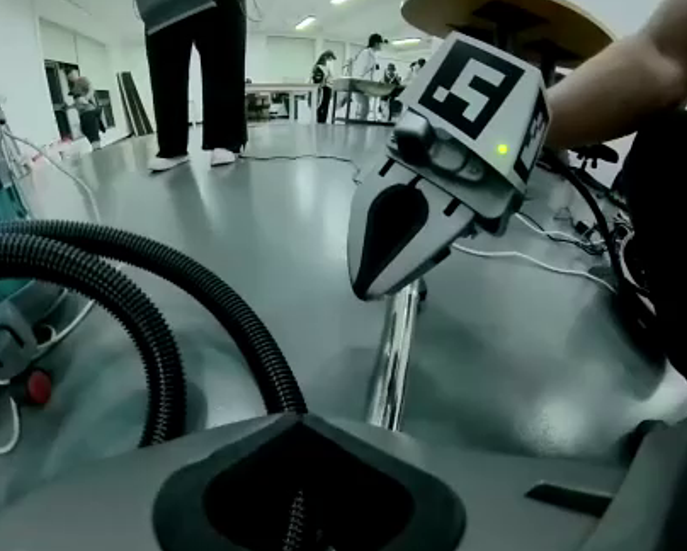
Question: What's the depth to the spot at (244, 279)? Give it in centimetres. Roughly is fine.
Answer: 42 centimetres

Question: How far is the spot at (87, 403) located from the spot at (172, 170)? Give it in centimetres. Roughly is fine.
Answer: 112 centimetres

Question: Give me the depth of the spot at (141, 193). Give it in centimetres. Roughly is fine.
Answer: 74 centimetres

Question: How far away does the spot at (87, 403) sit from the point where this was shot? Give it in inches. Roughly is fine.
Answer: 8 inches

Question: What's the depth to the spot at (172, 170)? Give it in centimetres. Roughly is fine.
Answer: 97 centimetres

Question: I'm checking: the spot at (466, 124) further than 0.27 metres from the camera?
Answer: no

